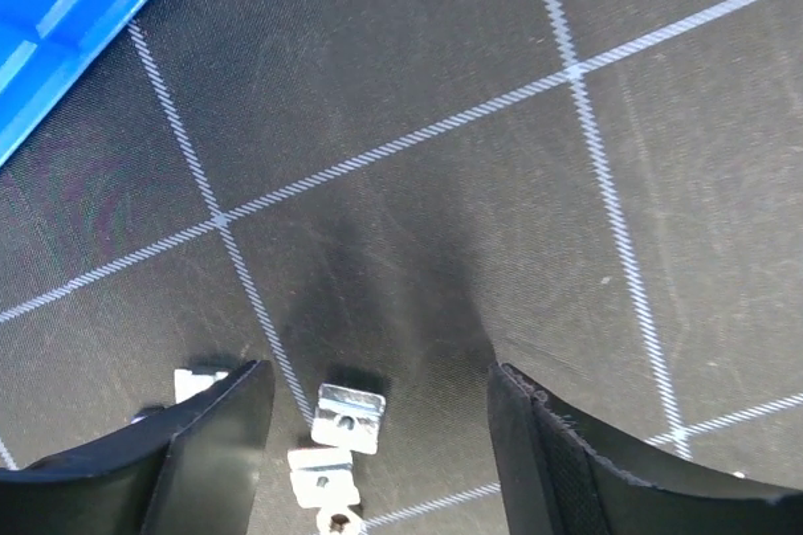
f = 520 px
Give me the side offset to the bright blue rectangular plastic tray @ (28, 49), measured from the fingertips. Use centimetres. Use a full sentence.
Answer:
Measured left/right from the fingertips, the bright blue rectangular plastic tray @ (28, 49) sits 8.4 cm left.
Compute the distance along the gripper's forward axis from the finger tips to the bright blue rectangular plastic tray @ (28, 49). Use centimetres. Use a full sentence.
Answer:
Counting only the direction the gripper points, the bright blue rectangular plastic tray @ (28, 49) is ahead of the jaw tips by 4.6 cm.
